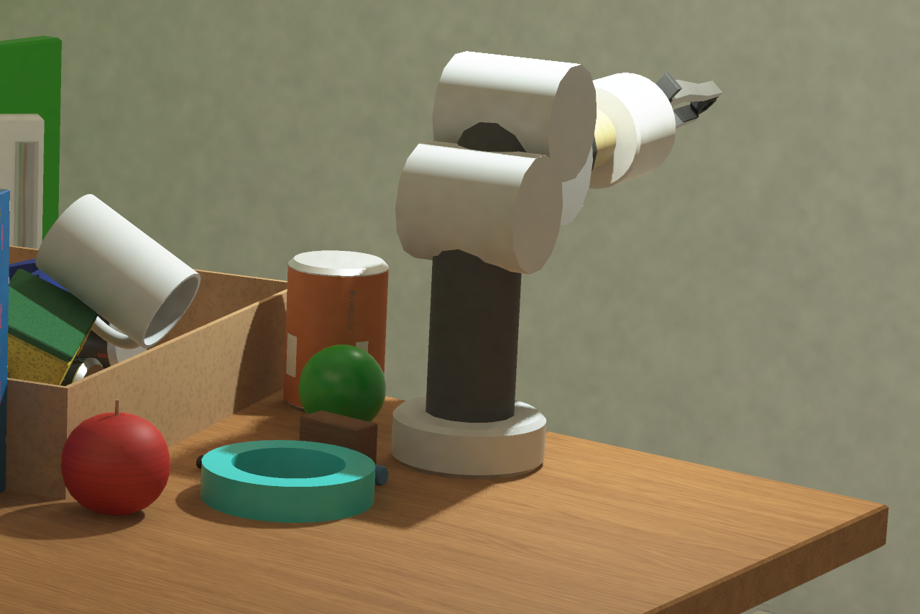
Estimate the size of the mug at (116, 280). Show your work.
Actual size ~ 11.6 cm
Edge pixels: (49, 230), (175, 324)
Apparent size = sqrt((175 - 49)**2 + (324 - 230)**2) = 157 px
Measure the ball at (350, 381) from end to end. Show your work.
Actual size ~ 6.1 cm
Edge pixels: (300, 376), (385, 386)
Apparent size = sqrt((385 - 300)**2 + (386 - 376)**2) = 86 px
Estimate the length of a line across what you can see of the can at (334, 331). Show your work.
Actual size ~ 7.3 cm
Edge pixels: (285, 330), (385, 333)
Apparent size = sqrt((385 - 285)**2 + (333 - 330)**2) = 100 px
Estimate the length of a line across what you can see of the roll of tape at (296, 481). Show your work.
Actual size ~ 11.3 cm
Edge pixels: (201, 481), (374, 481)
Apparent size = 374 - 201 = 173 px
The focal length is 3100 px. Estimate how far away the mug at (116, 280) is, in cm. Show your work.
Distance = focal length * actual size / apparent size = 3100 * 11.6 / 157 = 229.0 cm
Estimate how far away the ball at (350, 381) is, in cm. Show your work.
Distance = focal length * actual size / apparent size = 3100 * 6.1 / 86 = 219.9 cm
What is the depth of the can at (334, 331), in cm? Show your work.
Distance = focal length * actual size / apparent size = 3100 * 7.3 / 100 = 226.3 cm
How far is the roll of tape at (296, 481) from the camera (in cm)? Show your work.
Distance = focal length * actual size / apparent size = 3100 * 11.3 / 173 = 202.5 cm
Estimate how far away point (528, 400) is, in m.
4.902
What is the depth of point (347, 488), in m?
2.011
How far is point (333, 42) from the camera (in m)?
4.963
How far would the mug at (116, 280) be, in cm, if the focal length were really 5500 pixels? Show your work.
Distance = focal length * actual size / apparent size = 5500 * 11.6 / 157 = 406.4 cm
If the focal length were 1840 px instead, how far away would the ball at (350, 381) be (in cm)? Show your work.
Distance = focal length * actual size / apparent size = 1840 * 6.1 / 86 = 130.5 cm
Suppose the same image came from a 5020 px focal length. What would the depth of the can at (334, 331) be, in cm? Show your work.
Distance = focal length * actual size / apparent size = 5020 * 7.3 / 100 = 366.5 cm
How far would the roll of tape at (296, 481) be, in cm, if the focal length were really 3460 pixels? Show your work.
Distance = focal length * actual size / apparent size = 3460 * 11.3 / 173 = 226.0 cm
